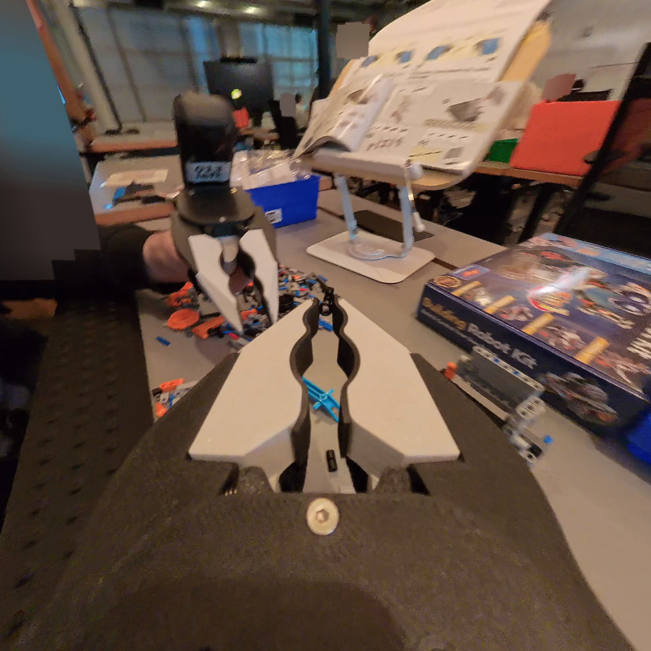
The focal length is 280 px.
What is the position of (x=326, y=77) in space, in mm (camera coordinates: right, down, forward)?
(3, -924, 1032)

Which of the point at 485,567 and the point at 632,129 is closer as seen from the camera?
the point at 485,567

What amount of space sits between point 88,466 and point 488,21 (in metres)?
0.696

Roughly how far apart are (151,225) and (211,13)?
708.2 cm

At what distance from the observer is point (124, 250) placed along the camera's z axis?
357 mm

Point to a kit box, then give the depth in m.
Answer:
(548, 317), 0.292 m

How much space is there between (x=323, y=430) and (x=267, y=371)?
0.196 m

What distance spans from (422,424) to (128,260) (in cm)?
42.0

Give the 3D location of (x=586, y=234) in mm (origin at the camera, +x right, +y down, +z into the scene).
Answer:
(1013, -353, 1070)

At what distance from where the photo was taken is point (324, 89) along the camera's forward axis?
105.1 centimetres

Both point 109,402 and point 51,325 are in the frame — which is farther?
point 51,325

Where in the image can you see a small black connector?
(327,299)

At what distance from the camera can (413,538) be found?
0.153 feet

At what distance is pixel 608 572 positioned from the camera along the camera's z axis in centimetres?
17.7

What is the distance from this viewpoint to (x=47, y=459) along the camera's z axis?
0.737 ft

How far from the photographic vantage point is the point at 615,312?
0.296m

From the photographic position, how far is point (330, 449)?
0.238 metres

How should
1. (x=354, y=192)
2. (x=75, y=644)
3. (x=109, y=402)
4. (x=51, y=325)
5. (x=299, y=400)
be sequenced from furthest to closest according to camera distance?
(x=354, y=192)
(x=51, y=325)
(x=109, y=402)
(x=299, y=400)
(x=75, y=644)

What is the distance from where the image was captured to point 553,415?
0.878 ft
